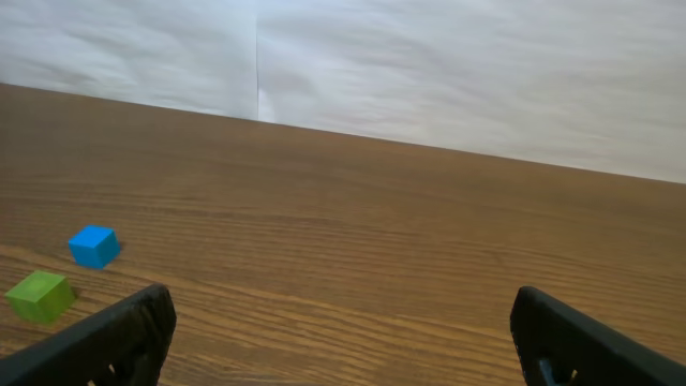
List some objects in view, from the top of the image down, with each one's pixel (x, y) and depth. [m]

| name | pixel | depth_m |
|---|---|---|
| blue cube | [94, 246] | 0.310 |
| green cube | [42, 297] | 0.259 |

